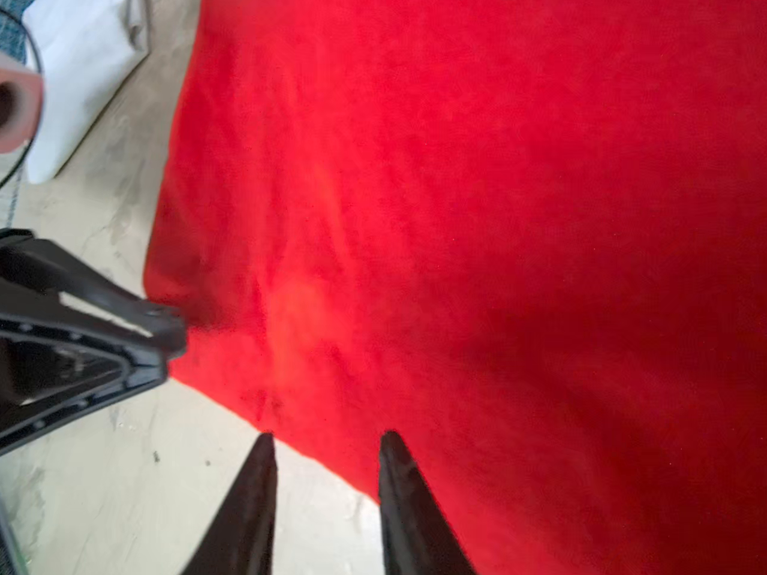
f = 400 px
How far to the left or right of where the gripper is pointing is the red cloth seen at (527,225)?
right 2.4 in
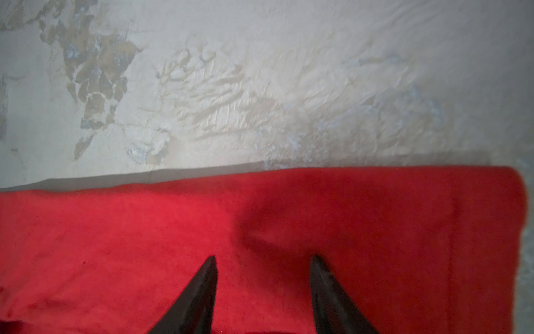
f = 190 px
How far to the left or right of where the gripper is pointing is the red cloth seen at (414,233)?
right 2.6 in
